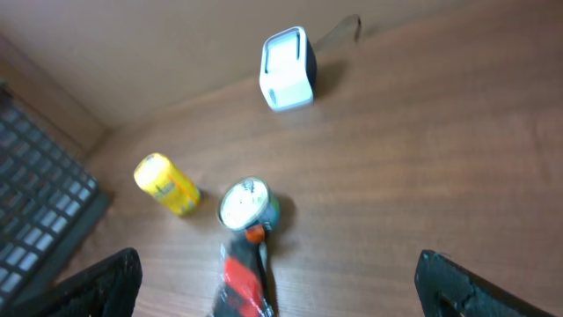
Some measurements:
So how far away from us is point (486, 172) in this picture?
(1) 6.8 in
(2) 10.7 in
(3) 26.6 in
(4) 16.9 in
2
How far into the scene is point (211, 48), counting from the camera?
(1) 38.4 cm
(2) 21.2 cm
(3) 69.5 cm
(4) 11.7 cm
3
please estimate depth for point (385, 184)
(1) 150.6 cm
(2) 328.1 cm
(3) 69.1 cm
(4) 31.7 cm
4
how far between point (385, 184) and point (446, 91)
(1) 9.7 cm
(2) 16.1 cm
2
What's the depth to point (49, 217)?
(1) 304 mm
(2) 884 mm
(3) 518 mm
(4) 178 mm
3
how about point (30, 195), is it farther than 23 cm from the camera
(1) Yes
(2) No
1
